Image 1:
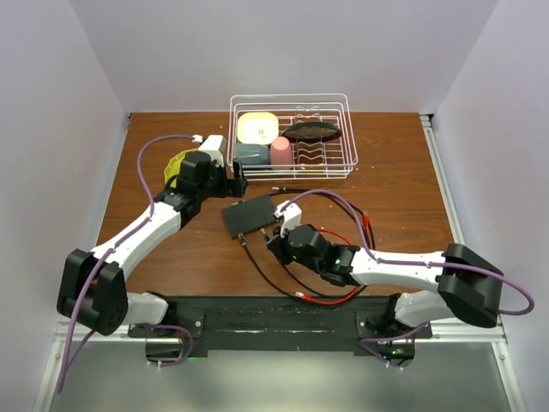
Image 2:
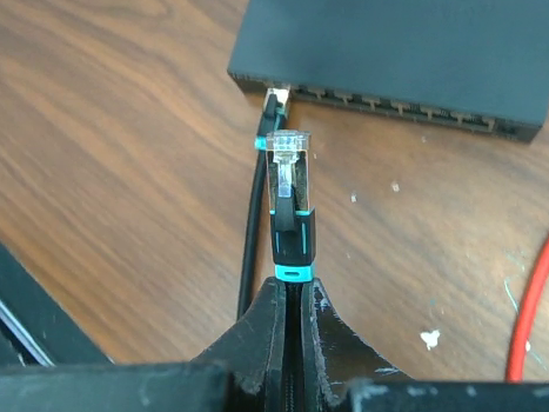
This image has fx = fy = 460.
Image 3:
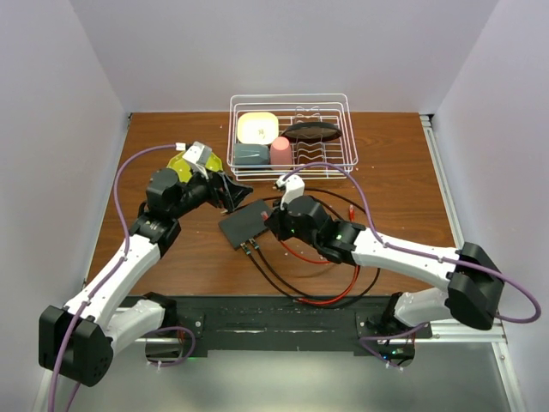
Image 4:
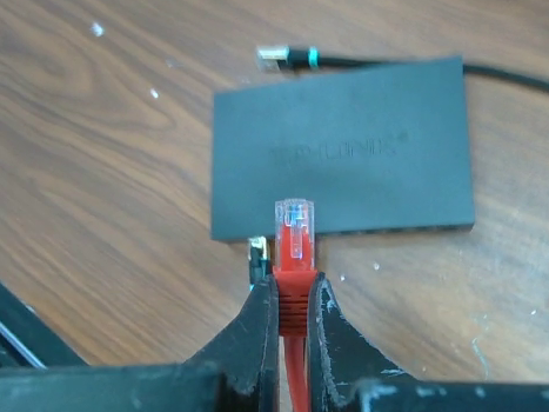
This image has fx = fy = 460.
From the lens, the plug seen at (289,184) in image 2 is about 125 mm away.
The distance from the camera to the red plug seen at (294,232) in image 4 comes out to 138 mm.
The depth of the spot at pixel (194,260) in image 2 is 260 mm.
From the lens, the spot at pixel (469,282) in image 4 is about 260 mm away.
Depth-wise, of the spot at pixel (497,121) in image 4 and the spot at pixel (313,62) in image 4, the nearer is the spot at pixel (497,121) in image 4.
